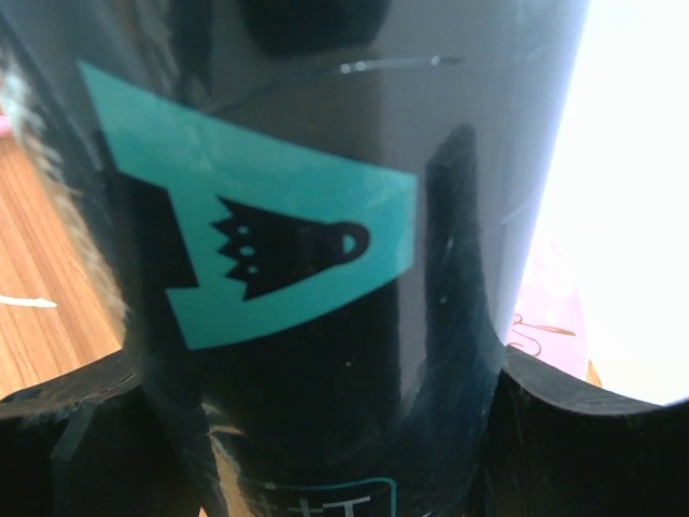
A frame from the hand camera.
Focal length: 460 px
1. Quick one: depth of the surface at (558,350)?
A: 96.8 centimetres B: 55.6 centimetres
B: 55.6 centimetres
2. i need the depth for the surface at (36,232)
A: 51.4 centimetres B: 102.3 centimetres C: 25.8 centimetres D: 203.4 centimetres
C: 25.8 centimetres
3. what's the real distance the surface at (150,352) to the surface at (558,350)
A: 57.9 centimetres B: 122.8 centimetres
A: 57.9 centimetres
